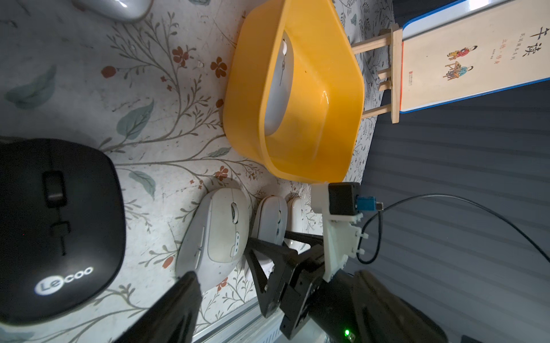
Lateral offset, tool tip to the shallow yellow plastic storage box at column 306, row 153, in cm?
Right by 5.5 cm.

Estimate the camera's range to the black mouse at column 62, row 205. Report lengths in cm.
Roughly 9.7 cm.

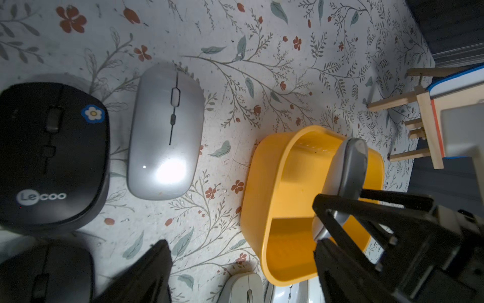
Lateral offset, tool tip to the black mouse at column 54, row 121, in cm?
Left by 11.7 cm.

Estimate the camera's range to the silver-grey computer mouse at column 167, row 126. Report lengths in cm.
Roughly 14.2 cm.

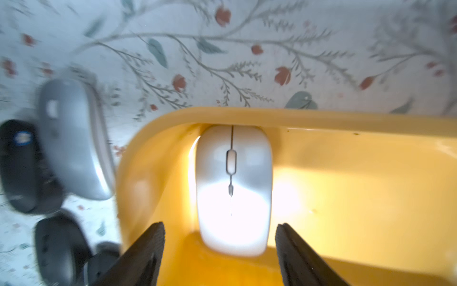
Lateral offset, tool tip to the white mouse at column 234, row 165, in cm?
Right by 0.8 cm.

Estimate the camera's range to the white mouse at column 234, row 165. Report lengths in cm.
Roughly 11.2 cm.

